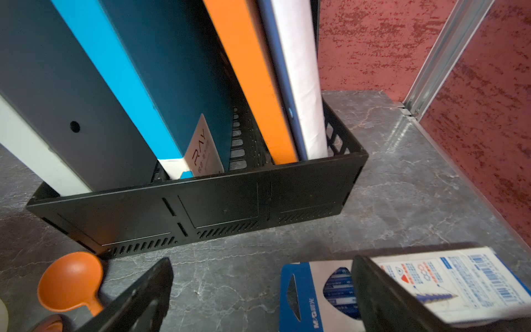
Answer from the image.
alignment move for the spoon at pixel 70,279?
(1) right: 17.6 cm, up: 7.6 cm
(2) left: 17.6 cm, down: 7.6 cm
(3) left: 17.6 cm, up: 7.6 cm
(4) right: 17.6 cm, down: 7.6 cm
2

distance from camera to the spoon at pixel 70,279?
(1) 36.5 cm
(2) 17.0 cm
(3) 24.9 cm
2

